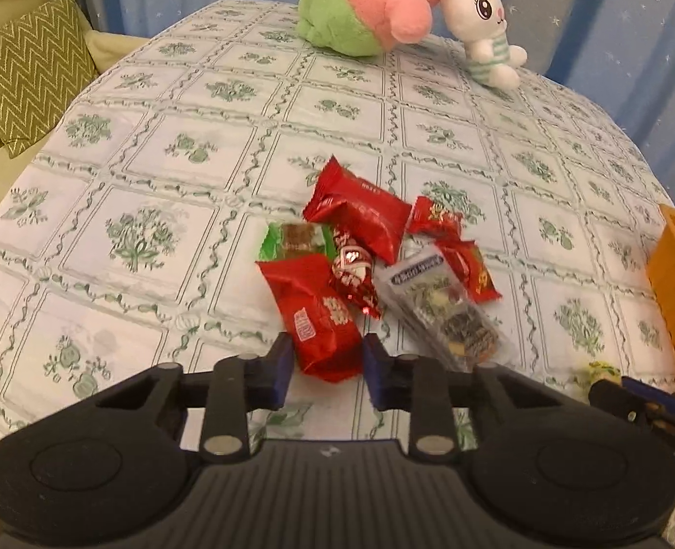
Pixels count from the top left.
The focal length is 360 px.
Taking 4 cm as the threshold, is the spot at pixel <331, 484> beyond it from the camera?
yes

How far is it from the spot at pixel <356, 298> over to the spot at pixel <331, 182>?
7.6 cm

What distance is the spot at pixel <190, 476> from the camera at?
5.3 cm

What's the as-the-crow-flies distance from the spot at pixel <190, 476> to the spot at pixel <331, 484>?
2.5 cm

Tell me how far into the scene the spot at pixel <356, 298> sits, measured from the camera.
17.9 cm

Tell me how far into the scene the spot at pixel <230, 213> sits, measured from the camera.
21.9 cm

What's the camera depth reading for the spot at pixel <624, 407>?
14.1 cm

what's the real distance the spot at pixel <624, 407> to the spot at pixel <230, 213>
26.2 cm

